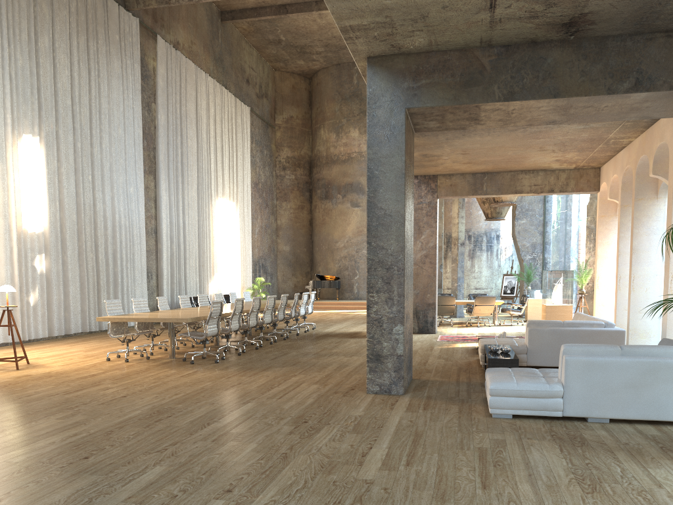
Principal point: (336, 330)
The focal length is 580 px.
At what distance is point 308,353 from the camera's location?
1060 cm

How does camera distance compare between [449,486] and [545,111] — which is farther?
[545,111]

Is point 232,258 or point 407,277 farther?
point 232,258

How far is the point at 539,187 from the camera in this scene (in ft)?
44.1

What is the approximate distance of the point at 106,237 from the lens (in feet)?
49.1

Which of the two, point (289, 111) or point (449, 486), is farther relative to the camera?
point (289, 111)

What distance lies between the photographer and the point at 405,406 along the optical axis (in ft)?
20.3

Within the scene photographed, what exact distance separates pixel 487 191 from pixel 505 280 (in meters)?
9.87

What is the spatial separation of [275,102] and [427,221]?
1761 centimetres

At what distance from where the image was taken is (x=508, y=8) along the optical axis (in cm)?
537

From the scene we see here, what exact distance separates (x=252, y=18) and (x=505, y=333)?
1757 centimetres

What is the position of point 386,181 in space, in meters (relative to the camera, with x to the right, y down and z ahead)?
(0.57, -1.70, 6.60)

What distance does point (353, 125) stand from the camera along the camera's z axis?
27536 millimetres

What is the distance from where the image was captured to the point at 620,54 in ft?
19.6

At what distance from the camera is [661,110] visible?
21.7 feet

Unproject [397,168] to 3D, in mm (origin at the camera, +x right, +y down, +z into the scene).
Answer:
(698, -1839, 6560)

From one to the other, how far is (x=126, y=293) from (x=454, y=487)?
14.0 m

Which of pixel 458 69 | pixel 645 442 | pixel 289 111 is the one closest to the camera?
pixel 645 442

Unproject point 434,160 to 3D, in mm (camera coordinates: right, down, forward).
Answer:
(2085, -3603, 12257)

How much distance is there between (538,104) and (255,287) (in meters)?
18.4

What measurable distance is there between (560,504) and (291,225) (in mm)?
26840

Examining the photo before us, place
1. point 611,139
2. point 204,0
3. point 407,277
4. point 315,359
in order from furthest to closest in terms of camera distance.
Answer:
1. point 204,0
2. point 611,139
3. point 315,359
4. point 407,277

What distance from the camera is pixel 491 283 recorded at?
88.5ft
